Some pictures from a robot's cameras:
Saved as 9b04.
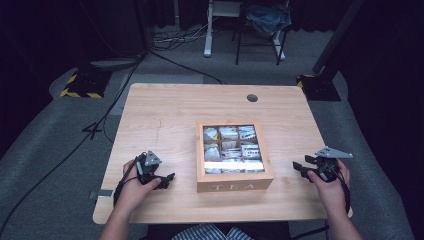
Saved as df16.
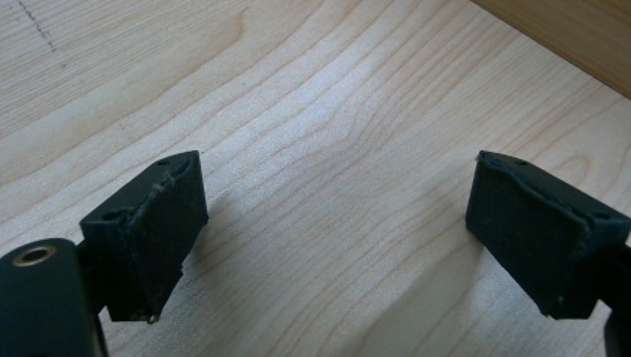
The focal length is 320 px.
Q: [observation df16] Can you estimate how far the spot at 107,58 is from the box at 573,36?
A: I'd say 7.0 inches.
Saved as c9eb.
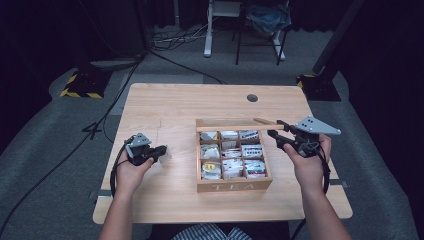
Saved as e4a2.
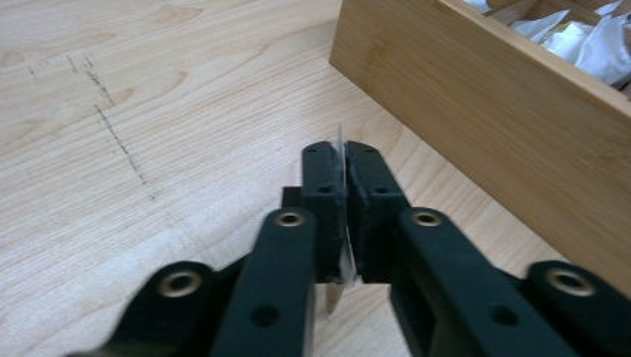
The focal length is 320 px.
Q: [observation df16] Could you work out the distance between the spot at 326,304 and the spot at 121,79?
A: Around 4.3 inches.
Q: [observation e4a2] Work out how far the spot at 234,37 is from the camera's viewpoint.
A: 9.2 inches.
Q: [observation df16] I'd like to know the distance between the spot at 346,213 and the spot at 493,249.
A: Looks like 1.6 inches.
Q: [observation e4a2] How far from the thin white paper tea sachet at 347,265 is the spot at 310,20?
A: It's about 9.1 inches.
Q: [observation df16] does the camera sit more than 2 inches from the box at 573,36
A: yes
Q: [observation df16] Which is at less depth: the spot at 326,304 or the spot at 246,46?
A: It looks like the spot at 326,304 is nearer.
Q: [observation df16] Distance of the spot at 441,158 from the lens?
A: That's 4.3 inches.
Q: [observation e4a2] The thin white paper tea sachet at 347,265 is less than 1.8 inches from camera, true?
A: no
